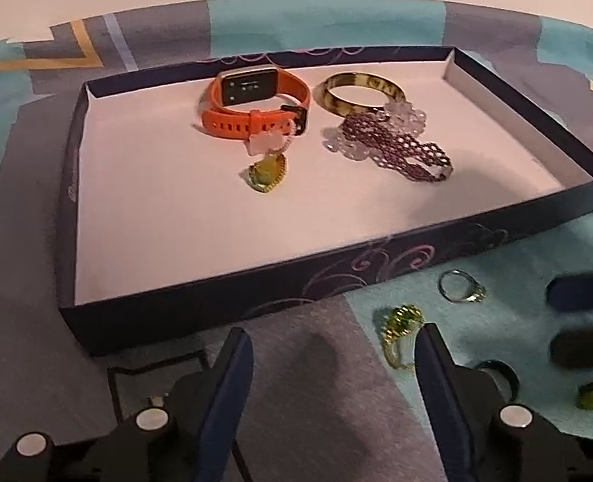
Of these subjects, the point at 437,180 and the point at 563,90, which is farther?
the point at 563,90

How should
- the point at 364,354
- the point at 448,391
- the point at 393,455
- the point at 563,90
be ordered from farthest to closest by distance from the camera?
the point at 563,90 → the point at 364,354 → the point at 393,455 → the point at 448,391

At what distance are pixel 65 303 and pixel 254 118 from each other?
0.151 metres

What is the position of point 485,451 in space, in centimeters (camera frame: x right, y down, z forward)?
(3.5, 4.0, 6.8)

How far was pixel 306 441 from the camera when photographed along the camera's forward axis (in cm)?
13.5

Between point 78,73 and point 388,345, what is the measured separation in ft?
1.108

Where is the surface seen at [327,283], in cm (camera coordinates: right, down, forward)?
(1.2, 1.7, 16.7)

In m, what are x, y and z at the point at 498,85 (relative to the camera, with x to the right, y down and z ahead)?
(0.155, -0.121, 0.289)

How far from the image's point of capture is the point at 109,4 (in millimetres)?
308

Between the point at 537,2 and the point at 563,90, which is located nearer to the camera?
the point at 563,90

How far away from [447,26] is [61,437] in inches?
19.17

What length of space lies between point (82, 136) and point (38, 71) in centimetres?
15.7

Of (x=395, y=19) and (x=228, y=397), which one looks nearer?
(x=228, y=397)

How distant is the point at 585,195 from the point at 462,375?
18.0 centimetres

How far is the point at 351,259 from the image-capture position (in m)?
0.161

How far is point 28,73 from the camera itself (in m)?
0.302

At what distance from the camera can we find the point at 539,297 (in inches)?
7.16

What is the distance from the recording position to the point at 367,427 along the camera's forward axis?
139 millimetres

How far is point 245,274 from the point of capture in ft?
0.477

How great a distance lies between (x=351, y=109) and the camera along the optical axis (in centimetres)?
27.1

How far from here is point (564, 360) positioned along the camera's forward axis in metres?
0.124

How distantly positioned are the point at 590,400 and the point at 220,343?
154mm

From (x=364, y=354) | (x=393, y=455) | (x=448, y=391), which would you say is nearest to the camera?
(x=448, y=391)
